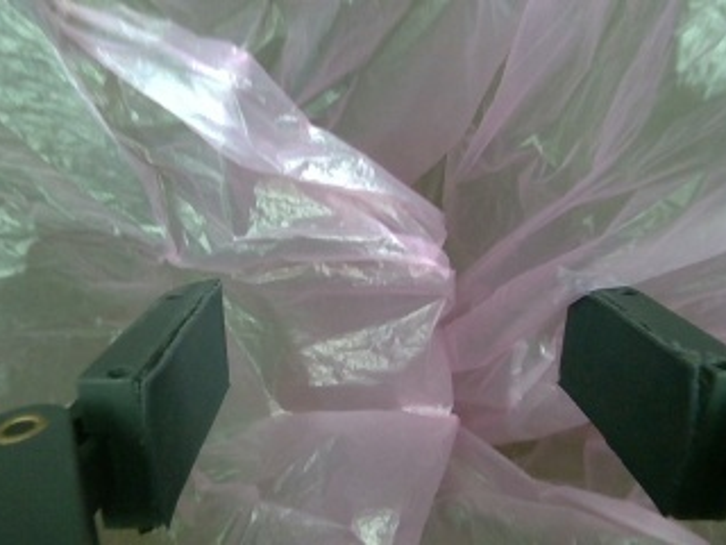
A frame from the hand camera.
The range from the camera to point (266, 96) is 9.3 centimeters.
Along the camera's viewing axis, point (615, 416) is 8.1 centimeters out.
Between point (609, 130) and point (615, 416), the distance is 5.0 centimeters.
